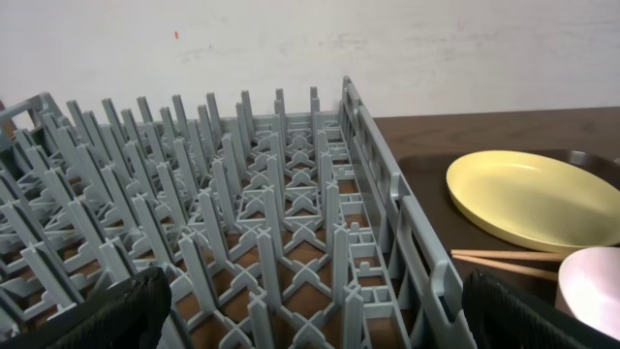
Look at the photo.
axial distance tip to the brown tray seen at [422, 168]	329 mm.
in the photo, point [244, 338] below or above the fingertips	Below.
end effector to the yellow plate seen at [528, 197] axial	257 mm.
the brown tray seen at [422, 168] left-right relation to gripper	Right.
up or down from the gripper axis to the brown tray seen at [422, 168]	Down.
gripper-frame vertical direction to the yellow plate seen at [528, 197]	Down.
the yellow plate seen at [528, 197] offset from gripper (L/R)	Right by 261 mm.
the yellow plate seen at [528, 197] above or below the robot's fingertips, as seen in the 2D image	Above.
